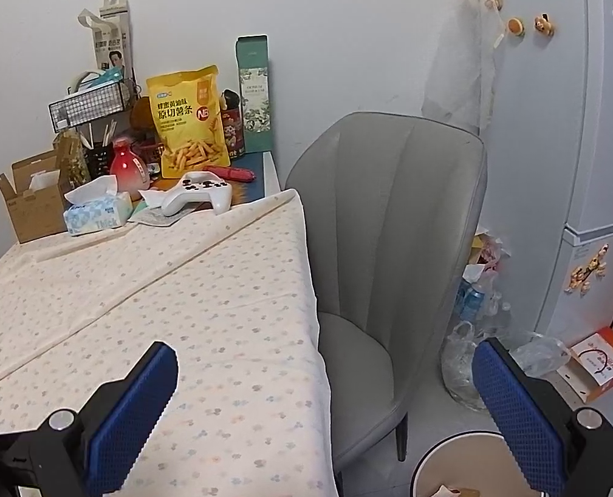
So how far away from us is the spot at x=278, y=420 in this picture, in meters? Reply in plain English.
Along the camera's viewing axis, the spot at x=278, y=420 is 0.321 m out.
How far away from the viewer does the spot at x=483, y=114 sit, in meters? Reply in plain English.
The spot at x=483, y=114 appears at a camera distance of 1.059 m.
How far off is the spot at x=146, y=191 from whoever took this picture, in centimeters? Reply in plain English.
In camera coordinates, the spot at x=146, y=191 has a depth of 80.4 cm.
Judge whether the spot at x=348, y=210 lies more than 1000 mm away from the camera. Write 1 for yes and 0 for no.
0
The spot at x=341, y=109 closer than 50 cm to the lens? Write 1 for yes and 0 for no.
0
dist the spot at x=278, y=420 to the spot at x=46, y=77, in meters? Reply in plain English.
Measured in 3D, the distance from the spot at x=278, y=420 to the spot at x=46, y=77 is 1.280 m.
